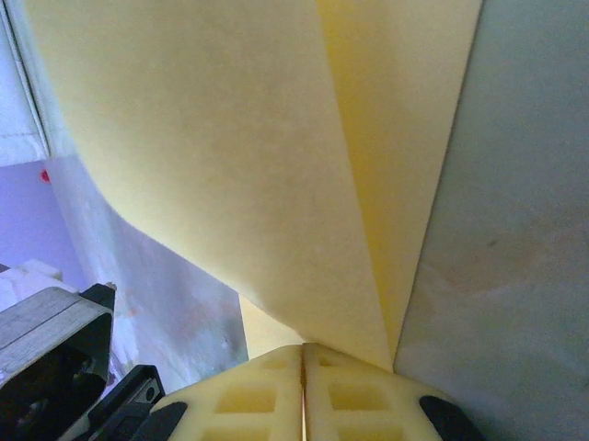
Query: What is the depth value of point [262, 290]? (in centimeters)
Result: 9.4
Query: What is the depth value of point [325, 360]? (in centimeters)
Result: 8.0
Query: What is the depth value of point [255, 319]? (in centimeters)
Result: 11.7
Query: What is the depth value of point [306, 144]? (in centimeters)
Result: 6.8
